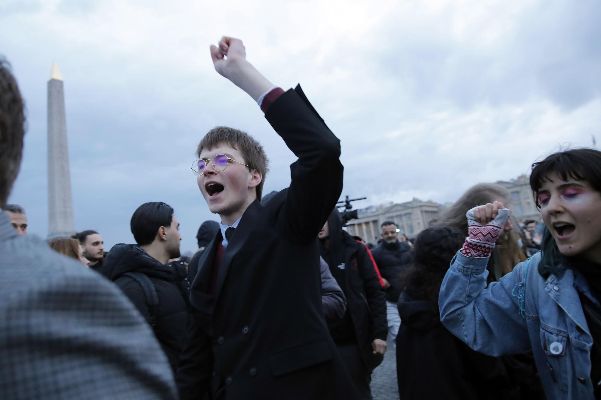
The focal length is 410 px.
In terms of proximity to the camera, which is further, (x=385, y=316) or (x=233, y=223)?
(x=385, y=316)

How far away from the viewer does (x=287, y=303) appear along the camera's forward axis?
61.3 inches

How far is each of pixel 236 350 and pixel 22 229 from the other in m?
3.46

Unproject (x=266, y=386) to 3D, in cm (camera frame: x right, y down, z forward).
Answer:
(-12, 66, 147)

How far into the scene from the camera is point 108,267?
9.58ft

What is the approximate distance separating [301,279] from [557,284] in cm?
101

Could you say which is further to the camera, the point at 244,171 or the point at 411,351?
the point at 411,351

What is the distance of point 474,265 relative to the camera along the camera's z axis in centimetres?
184

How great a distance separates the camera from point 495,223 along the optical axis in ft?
5.93

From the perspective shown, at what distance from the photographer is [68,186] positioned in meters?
18.6

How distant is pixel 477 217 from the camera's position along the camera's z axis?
1.85 m

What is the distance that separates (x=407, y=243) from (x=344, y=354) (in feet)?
19.4

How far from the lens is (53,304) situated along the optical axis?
0.63m

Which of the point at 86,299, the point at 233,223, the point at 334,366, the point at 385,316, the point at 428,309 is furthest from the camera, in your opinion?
the point at 385,316

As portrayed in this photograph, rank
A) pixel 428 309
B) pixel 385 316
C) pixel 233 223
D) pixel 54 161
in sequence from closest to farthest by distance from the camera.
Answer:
pixel 233 223
pixel 428 309
pixel 385 316
pixel 54 161

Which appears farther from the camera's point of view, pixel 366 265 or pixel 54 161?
pixel 54 161

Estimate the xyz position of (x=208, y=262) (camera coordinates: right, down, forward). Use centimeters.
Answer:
(-41, 28, 185)

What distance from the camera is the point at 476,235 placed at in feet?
6.01

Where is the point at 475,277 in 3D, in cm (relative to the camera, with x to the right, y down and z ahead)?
(78, 35, 186)

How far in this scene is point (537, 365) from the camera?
1801mm

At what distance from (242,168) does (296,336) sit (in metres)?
0.81

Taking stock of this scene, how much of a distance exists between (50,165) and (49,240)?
16715 millimetres

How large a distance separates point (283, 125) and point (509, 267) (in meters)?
2.15
